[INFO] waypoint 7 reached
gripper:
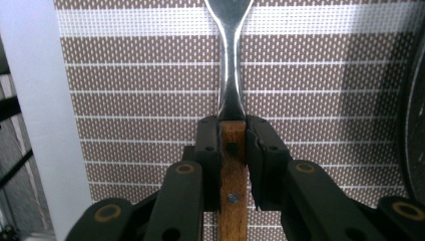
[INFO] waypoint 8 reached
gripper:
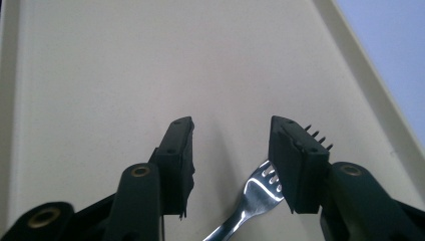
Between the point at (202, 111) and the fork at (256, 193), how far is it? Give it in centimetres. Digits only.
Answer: 6.7
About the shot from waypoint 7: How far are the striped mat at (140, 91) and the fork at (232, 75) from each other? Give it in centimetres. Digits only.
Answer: 4.5
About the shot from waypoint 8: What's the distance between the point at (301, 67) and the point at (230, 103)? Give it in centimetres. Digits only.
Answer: 6.3
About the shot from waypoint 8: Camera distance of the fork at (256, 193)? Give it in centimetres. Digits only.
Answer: 14.2
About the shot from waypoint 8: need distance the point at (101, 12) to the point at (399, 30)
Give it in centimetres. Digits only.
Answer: 25.8
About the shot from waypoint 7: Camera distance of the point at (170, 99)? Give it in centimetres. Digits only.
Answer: 10.5
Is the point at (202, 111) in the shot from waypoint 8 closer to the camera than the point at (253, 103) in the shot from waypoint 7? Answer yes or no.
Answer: No
